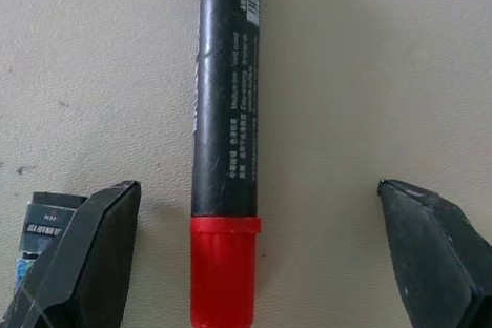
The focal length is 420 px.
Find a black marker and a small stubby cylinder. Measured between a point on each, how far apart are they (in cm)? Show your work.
Black marker: at (222, 109), depth ≈ 10.5 cm
Small stubby cylinder: at (38, 226), depth ≈ 10.4 cm
Offset across the image ≈ 5.5 cm
Depth offset = 10.5 − 10.4 = 0.1 cm
Distance = √(offset across the image² + depth offset²) = √(5.5² + 0.1²) = 5.5 cm
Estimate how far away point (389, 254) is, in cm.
11.1
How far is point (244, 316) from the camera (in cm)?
10.2
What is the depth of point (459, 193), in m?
0.11
